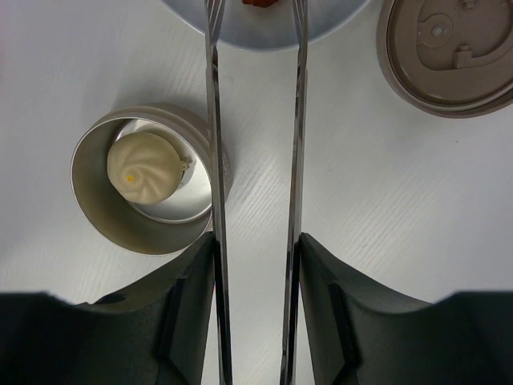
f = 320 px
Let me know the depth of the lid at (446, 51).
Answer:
21.5cm.
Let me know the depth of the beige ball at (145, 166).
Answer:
23.4cm.
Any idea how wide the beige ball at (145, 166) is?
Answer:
5.3cm.
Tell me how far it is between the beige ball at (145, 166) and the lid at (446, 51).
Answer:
22.9cm.
